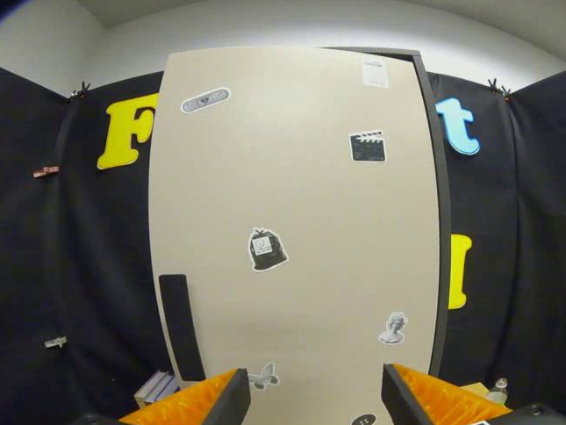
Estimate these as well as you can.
As for the small bottle at (499, 389) and the spot at pixel (489, 135), the farther away is the spot at pixel (489, 135).
In camera coordinates, the spot at pixel (507, 216) has a depth of 77.5 centimetres.
The spot at pixel (508, 316) lies at roughly 75.0 centimetres from the camera.
The spot at pixel (489, 365) appears at a camera distance of 73.1 centimetres.
The distance from the small bottle at (499, 389) to the spot at pixel (542, 235) is 64.9 centimetres.
The z-distance from the camera to the spot at pixel (542, 235) is 70.6 centimetres.
